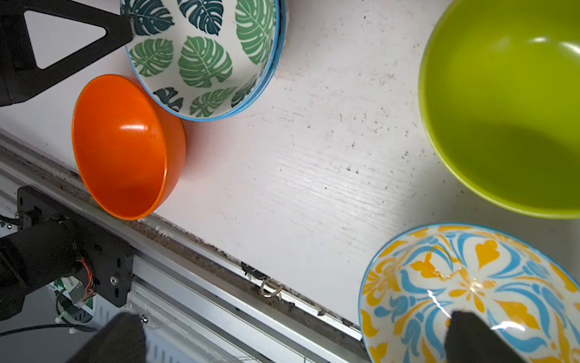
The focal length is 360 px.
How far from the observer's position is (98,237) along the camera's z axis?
0.401m

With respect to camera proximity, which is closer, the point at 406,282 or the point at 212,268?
the point at 406,282

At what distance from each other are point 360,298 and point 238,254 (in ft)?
0.456

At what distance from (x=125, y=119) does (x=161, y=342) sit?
22.5cm

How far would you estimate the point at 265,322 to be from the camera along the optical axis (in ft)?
1.104

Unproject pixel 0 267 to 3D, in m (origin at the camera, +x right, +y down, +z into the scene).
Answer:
(-0.267, 0.071, 0.354)

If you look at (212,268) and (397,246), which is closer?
(397,246)

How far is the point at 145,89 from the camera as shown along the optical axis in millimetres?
264

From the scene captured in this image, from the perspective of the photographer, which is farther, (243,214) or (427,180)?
(243,214)

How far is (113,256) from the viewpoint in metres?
0.398

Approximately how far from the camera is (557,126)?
195 mm

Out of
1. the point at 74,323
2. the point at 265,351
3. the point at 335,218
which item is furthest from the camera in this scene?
the point at 74,323

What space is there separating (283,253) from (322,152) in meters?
0.089

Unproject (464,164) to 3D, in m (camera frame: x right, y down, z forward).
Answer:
(0.088, -0.009, 0.184)

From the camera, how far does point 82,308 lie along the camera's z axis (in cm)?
45.9

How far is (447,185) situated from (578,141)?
7.4cm

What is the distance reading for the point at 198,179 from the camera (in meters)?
0.335

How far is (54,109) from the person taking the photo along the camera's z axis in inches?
15.95

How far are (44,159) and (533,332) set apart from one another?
517 mm

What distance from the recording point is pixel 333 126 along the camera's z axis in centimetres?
26.4

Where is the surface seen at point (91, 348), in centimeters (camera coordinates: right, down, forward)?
(-4.3, 3.3, 8.6)

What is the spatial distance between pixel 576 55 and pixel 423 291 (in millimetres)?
161

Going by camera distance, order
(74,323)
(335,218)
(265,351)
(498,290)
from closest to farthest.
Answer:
(498,290)
(335,218)
(265,351)
(74,323)
